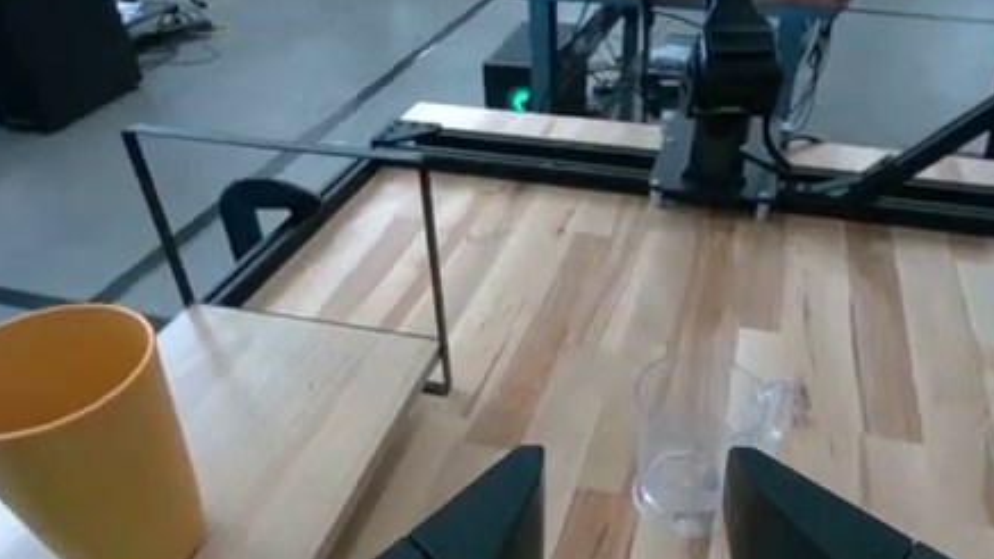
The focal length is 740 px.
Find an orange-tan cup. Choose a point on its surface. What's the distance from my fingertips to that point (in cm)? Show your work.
Where the fingertips would meet: pixel (648, 484), depth ~ 11.0 cm
Orange-tan cup: pixel (42, 398), depth ~ 33.1 cm
Ahead = object depth - fingertip depth = 33.1 - 11.0 = 22.1 cm
Right of the fingertips ~ -25.5 cm
Down from the fingertips ~ 0.0 cm
Straight-line distance = sqrt(ahead**2 + right**2 + down**2) = sqrt(22.1**2 + (-25.5)**2 + 0.0**2) = 33.7 cm
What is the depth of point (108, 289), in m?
2.220
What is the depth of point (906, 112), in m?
3.018
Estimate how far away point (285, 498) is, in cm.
40.8
